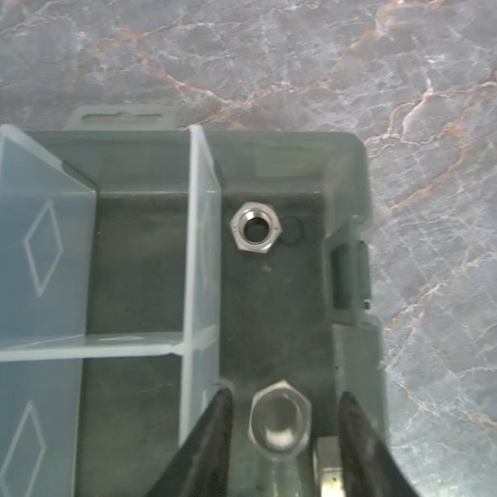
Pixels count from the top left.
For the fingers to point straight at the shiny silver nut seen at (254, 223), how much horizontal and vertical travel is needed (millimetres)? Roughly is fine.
13 to the left, 31 up
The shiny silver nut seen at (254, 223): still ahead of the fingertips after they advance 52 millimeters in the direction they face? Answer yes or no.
Yes.
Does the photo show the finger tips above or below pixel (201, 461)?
Above.
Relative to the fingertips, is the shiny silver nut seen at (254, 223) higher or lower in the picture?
Higher.
